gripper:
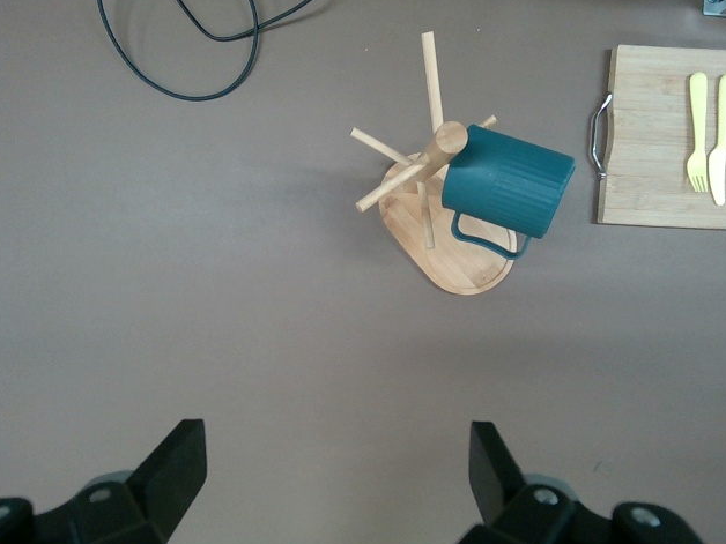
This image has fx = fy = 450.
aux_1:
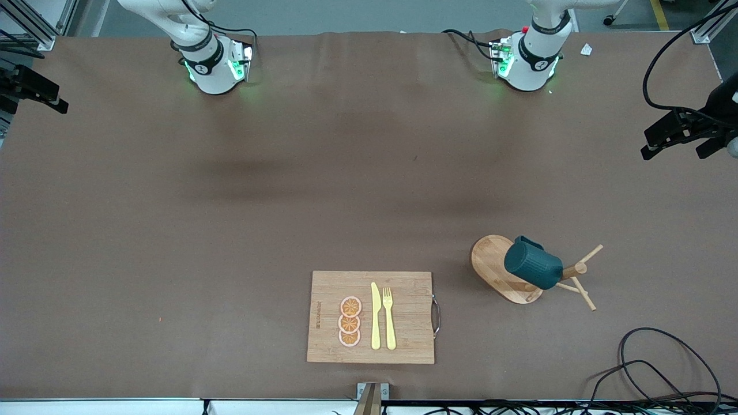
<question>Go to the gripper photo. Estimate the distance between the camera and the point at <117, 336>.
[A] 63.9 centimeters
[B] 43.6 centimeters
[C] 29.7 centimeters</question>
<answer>A</answer>
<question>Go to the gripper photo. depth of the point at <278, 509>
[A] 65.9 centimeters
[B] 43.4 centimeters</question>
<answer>A</answer>
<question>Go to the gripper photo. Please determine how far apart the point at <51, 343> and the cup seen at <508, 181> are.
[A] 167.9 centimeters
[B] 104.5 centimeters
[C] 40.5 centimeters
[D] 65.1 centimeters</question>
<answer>D</answer>
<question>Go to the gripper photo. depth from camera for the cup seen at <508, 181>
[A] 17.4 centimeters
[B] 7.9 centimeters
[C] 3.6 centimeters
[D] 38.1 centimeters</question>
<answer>D</answer>
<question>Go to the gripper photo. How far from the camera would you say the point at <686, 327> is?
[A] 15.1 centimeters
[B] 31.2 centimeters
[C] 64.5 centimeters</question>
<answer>C</answer>
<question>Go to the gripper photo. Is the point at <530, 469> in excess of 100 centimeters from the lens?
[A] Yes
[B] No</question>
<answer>B</answer>
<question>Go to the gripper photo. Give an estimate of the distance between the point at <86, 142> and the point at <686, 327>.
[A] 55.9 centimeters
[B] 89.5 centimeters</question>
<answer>B</answer>
